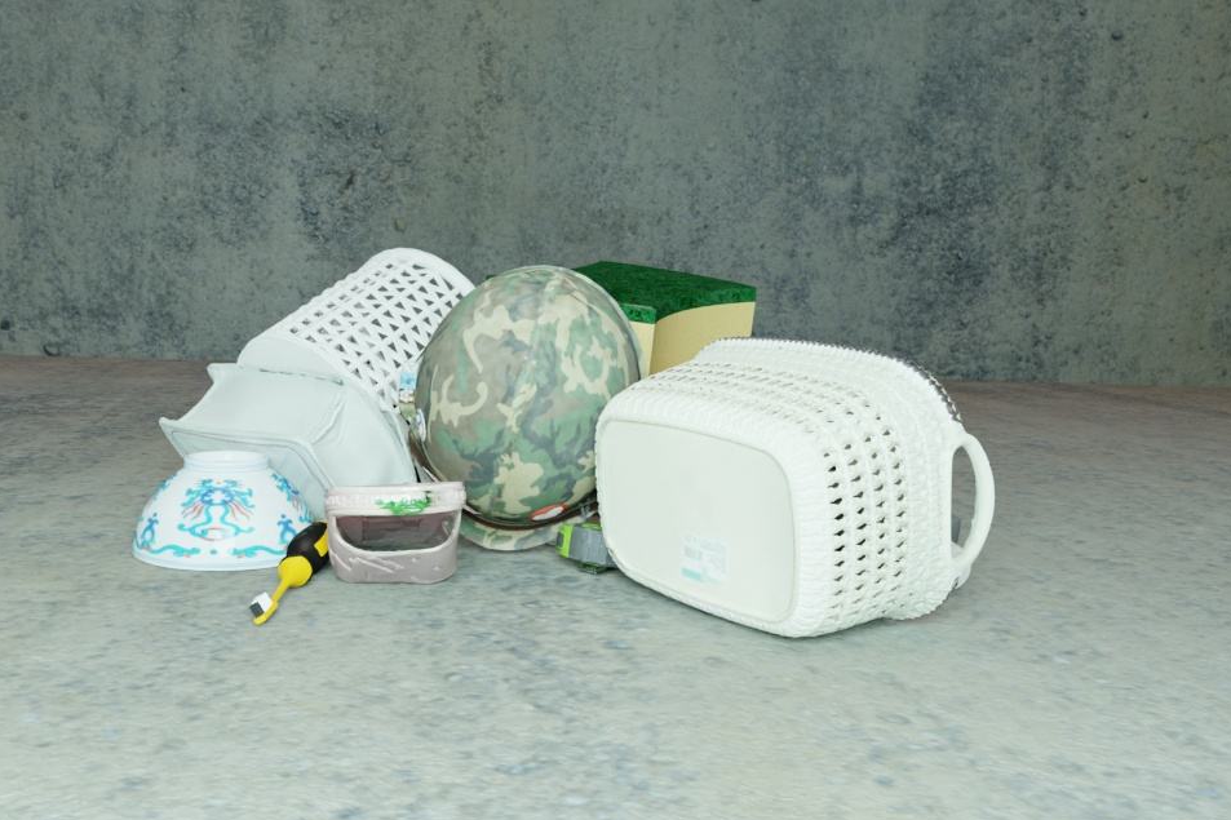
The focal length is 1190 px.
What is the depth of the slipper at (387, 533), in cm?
85.1
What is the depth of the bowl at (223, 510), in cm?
93.0
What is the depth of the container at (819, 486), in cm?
79.5
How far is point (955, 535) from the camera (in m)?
0.92
